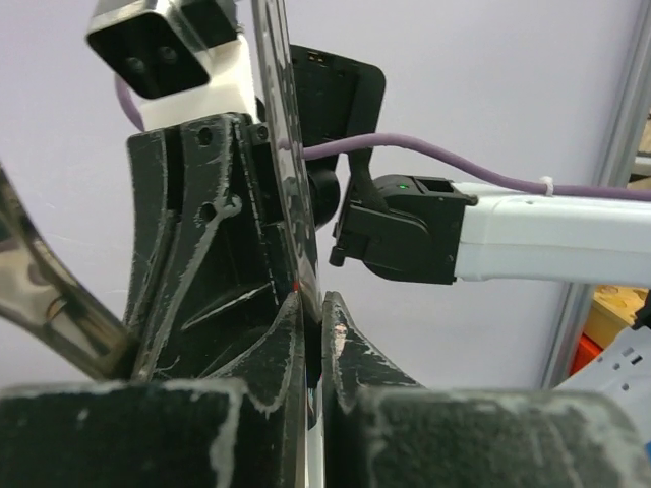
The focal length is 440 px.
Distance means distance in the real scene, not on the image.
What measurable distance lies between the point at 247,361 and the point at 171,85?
0.161 m

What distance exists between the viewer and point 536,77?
568 mm

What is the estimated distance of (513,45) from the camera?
0.553m

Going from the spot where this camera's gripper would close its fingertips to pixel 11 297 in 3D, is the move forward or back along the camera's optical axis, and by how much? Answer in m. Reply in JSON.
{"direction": "back", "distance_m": 0.031}

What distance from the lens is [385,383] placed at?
0.237 ft

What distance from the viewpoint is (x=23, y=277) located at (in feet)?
0.394

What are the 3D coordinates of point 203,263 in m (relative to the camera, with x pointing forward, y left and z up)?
(0.171, 0.047, -0.008)

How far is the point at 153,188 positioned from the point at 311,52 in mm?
119

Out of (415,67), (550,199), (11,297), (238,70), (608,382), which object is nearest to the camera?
(11,297)

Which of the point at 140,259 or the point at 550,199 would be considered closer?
the point at 140,259

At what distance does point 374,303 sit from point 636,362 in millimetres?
367

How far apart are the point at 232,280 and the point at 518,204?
0.179m

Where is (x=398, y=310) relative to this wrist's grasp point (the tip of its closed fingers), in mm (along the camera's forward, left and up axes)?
(515, -113, -81)

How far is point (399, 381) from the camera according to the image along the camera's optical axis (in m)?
0.074

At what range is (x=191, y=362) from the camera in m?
0.162

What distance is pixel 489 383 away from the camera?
0.716 meters

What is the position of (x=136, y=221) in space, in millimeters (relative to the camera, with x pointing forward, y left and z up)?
(185, 80, 10)

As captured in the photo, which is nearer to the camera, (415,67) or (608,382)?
(608,382)

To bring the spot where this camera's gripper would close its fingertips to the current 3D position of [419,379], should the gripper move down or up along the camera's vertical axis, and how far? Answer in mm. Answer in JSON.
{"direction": "down", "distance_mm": 200}

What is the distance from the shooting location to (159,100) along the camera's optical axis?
0.688 ft

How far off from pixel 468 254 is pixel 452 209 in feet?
0.101

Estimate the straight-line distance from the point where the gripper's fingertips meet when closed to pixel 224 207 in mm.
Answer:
56

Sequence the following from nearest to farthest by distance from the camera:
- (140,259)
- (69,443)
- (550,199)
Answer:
(69,443) < (140,259) < (550,199)

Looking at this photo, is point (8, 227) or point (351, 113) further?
point (351, 113)

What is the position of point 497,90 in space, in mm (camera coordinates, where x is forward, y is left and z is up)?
(570, -224, 199)

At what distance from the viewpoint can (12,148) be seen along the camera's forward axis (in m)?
0.562

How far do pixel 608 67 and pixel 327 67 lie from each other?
0.506m
